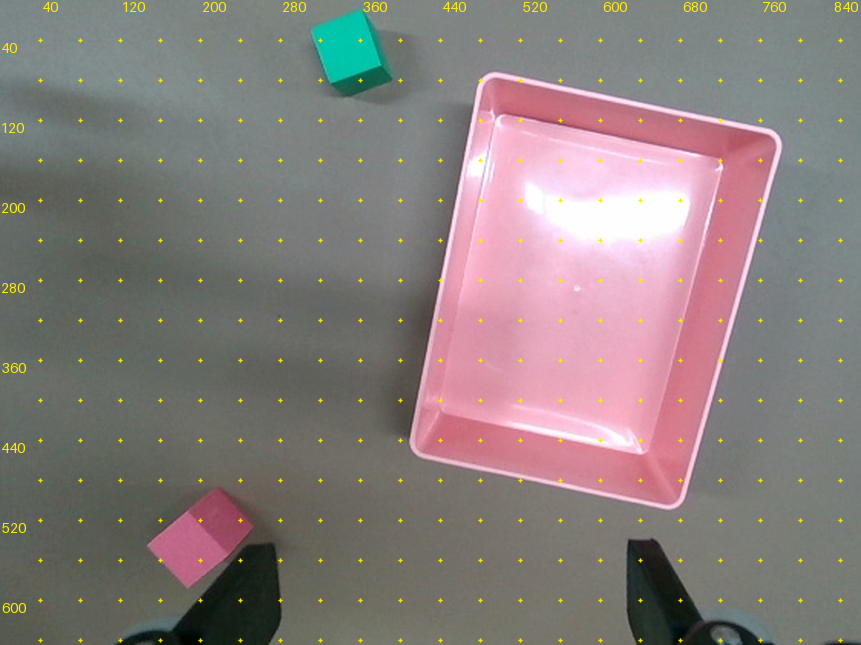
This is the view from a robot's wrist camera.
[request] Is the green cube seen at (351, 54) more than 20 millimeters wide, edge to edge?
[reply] Yes
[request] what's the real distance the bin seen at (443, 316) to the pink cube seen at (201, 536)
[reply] 332 millimeters
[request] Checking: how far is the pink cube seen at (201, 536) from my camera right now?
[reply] 582 millimeters
